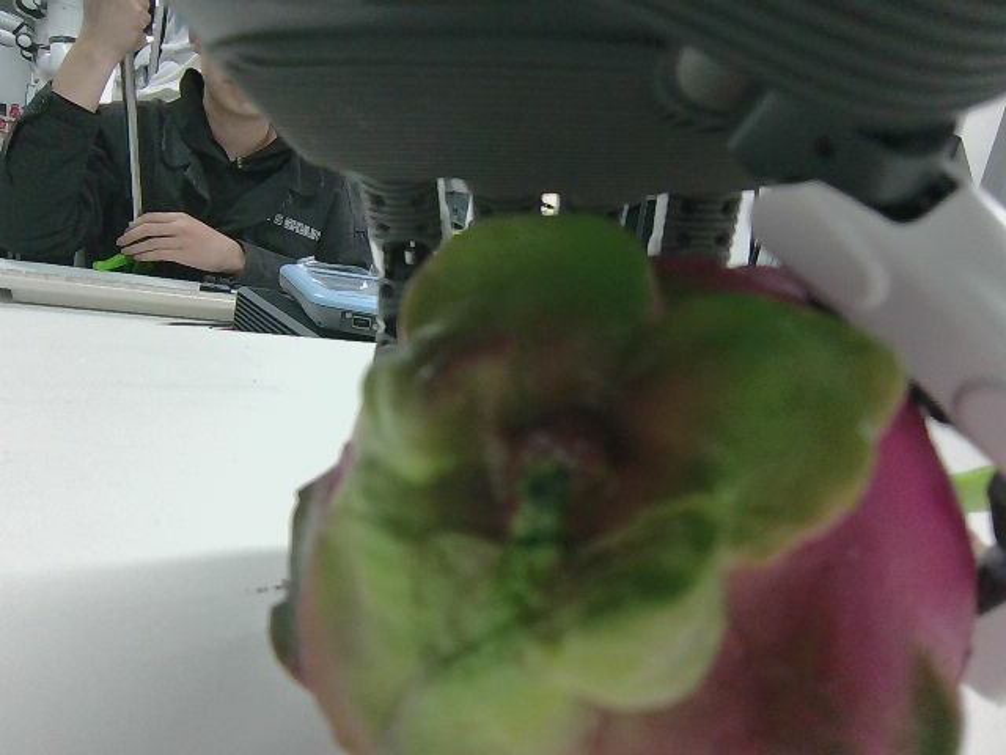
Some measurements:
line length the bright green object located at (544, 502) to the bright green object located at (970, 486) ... 10.1 cm.
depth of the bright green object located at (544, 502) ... 7.7 cm.
